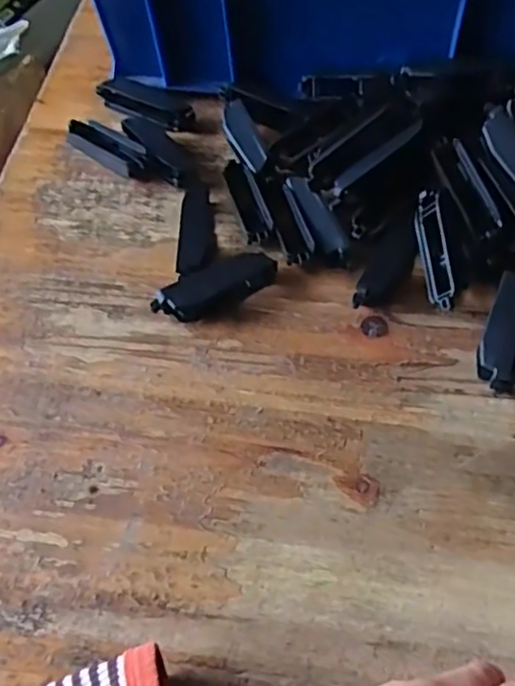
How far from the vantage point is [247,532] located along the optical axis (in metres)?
0.31

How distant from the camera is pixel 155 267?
39.5 cm

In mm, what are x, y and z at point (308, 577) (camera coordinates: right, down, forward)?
(25, 113, 293)

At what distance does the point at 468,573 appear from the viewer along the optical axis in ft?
0.95

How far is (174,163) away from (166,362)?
14.0 cm

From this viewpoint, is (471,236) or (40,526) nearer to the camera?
(40,526)

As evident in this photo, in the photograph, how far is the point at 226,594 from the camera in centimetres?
29.0

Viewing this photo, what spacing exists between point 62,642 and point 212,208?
0.27m

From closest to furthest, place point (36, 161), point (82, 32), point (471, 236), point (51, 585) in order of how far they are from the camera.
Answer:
1. point (51, 585)
2. point (471, 236)
3. point (36, 161)
4. point (82, 32)

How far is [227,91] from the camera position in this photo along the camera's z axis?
1.496 ft

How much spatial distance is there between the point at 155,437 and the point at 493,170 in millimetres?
248

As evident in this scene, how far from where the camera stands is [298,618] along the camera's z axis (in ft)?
0.93

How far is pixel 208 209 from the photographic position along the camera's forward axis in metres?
0.41

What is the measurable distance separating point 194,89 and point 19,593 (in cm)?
35.2

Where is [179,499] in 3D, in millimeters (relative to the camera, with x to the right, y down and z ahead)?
(-39, 80, 316)

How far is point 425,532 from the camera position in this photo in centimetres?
30.1

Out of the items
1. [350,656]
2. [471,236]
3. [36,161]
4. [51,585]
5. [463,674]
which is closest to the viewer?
[463,674]

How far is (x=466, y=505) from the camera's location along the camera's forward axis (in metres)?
0.31

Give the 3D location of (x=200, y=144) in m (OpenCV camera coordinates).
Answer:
(-0.038, -0.136, 0.449)

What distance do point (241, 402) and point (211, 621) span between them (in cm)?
11.4

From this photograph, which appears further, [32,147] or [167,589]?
[32,147]

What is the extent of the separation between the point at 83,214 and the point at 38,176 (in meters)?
0.05

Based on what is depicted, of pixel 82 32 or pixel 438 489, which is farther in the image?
pixel 82 32
